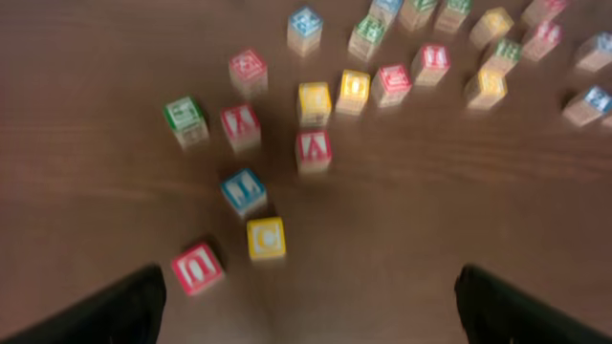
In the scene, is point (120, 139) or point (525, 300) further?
point (120, 139)

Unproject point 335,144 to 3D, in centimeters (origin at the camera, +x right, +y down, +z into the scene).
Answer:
(2.9, -3.0, 33.5)

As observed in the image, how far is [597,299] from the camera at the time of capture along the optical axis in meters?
0.313

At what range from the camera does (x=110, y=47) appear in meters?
0.341

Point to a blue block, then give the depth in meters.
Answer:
(244, 189), 0.274 meters

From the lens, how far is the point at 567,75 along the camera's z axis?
41.5 centimetres

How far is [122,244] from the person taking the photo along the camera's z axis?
0.274 meters

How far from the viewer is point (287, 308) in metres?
0.274

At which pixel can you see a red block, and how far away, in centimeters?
[198,266], 24.9 centimeters

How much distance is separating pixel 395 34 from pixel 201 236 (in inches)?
13.26

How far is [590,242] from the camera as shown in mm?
335

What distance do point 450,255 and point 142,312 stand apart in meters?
0.298

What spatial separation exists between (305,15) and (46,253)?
1.125ft

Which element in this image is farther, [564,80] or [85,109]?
[564,80]

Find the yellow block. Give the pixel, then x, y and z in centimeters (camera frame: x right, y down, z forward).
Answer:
(266, 237), at (-3.5, 5.5, 26.3)

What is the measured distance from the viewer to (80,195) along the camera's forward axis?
0.284 meters

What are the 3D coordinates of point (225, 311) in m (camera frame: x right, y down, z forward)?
(-0.072, 0.121, 0.267)

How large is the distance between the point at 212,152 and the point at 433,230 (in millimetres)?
238

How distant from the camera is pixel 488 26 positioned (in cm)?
38.9

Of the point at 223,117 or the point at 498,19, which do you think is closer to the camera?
the point at 223,117
